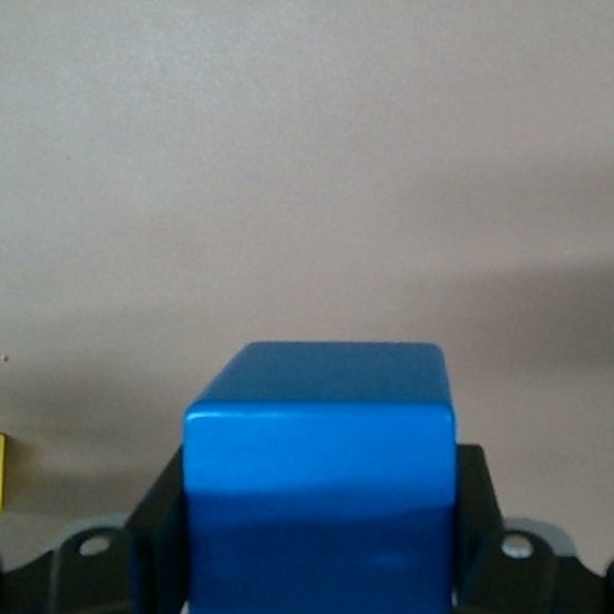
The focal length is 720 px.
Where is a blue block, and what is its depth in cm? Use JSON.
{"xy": [317, 443], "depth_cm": 12.8}
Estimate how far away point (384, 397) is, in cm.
13.2
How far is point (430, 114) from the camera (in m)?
0.350
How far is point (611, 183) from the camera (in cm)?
34.6
